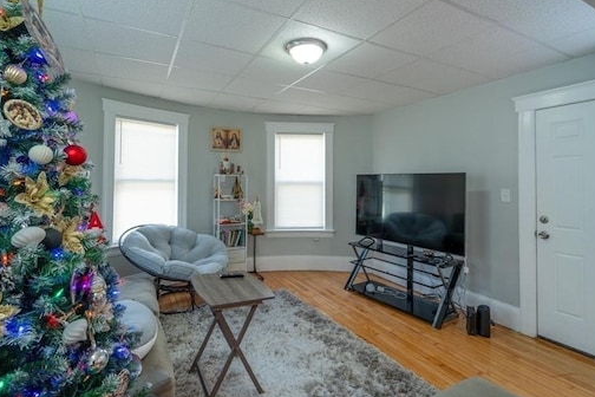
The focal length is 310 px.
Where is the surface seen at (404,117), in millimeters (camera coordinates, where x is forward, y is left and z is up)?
(4155, -1451, 1112)

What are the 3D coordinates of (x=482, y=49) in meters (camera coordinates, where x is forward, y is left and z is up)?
(2.36, -1.44, 1.17)

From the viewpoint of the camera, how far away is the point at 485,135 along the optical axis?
3216 mm

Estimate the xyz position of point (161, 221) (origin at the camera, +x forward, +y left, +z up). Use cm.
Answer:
(405, 181, -29)

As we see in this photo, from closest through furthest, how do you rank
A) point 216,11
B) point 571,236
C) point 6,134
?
point 6,134 < point 216,11 < point 571,236

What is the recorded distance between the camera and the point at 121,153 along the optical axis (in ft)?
12.0

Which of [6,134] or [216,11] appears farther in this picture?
[216,11]

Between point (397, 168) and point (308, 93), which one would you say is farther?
point (397, 168)

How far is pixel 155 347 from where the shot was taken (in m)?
1.62

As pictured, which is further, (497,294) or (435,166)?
(435,166)

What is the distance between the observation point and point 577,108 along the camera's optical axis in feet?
8.38

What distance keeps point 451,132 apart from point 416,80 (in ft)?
2.73

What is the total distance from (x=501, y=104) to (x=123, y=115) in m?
4.13

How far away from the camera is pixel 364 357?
8.04ft

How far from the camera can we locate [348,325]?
3030mm

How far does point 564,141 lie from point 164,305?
4.18 metres

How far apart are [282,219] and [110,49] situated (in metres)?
3.13

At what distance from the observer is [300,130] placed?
4.70 meters

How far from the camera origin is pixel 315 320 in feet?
10.0

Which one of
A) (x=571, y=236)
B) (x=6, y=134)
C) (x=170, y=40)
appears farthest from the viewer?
(x=571, y=236)

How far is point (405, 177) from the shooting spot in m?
3.61

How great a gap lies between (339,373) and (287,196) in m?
2.87

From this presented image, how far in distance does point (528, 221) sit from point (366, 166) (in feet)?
7.57
